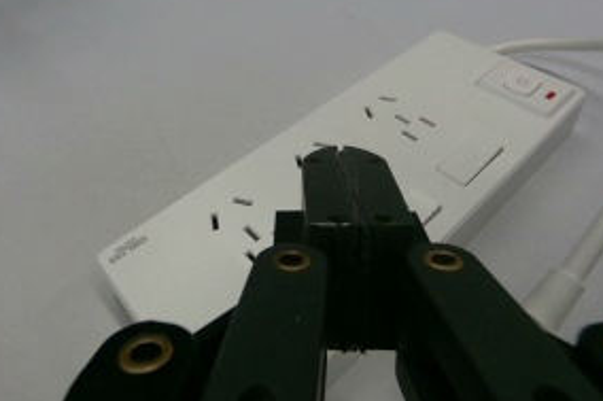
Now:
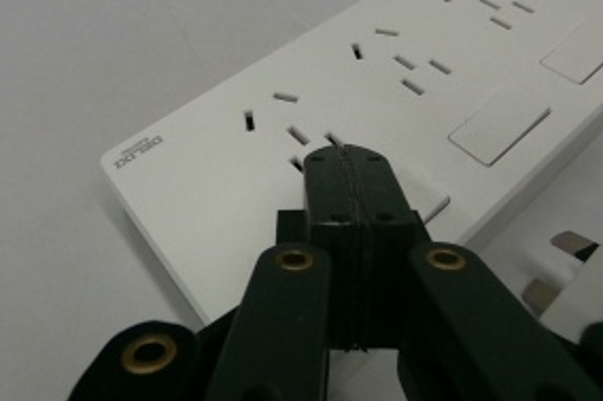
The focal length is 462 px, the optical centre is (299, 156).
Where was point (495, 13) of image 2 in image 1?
[406, 127]
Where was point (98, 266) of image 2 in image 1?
[94, 342]
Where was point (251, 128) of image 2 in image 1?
[216, 228]
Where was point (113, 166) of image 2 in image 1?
[108, 262]
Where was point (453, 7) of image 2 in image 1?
[374, 122]
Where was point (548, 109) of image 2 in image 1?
[440, 206]
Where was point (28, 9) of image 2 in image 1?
[30, 117]
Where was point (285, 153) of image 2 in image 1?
[242, 248]
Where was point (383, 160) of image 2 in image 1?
on the gripper
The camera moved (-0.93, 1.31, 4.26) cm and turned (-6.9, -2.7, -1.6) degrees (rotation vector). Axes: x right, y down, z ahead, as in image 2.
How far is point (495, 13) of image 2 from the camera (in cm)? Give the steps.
Same point in image 1: (406, 127)
Lens distortion: small
Without the rotation = (406, 127) rotated by (6.9, 2.7, 1.6) degrees = (433, 73)
Disparity in x = 433 - 495 = -62 px
Pixels from centre = 433 - 299 = 134 px
Depth = (focal length × move right - pixels from centre × move ahead) / disparity = (462 × (-0.93) - 134 × 4.26) / (-62) = (-429.66 - 570.84) / (-62) = -1000.5 / (-62) = 16.1 cm
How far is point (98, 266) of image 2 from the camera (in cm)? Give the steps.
Same point in image 1: (94, 342)
Lens distortion: small
Without the rotation = (94, 342) rotated by (6.9, 2.7, 1.6) degrees = (123, 272)
Disparity in x = 123 - 98 = 25 px
Pixels from centre = 123 - 299 = -176 px
Depth = (focal length × move right - pixels from centre × move ahead) / disparity = (462 × (-0.93) - (-176) × 4.26) / 25 = (-429.66 - (-749.76)) / 25 = 320.1 / 25 = 12.8 cm
